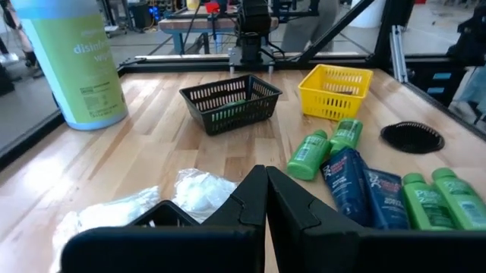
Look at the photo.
- Toward which side of the frame must the green bottle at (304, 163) be moved to get to the black disc? Choose left or right.
[a] right [b] left
- a
- If the black disc were picked up and set down at the black basket at (244, 91), which way would it have moved across the image: left or right?
[a] left [b] right
- a
- Compared with the green bottle, is the black basket at (244, 91) closer to the camera or farther from it?
[a] farther [b] closer
- a
- Assuming the black basket at (244, 91) stays put, should the black disc be carried down or up in the picture to reach it?
[a] down [b] up
- b
- In this photo, would you say the green bottle is down or up from the black basket at (244, 91)?
[a] down [b] up
- a
